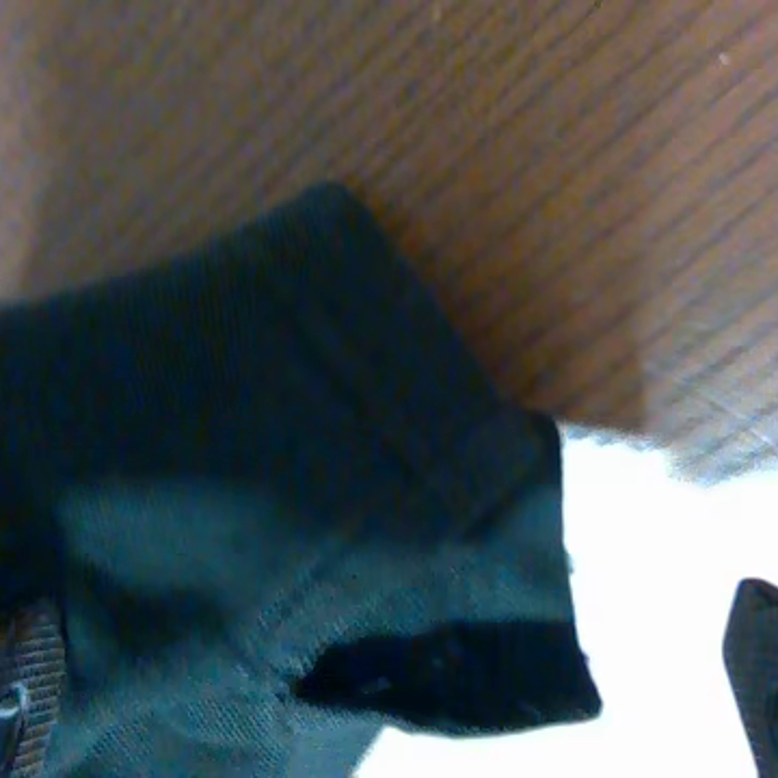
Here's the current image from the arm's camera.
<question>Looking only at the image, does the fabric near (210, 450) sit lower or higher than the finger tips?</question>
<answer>higher</answer>
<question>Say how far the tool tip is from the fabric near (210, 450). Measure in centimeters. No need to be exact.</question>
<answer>4</answer>
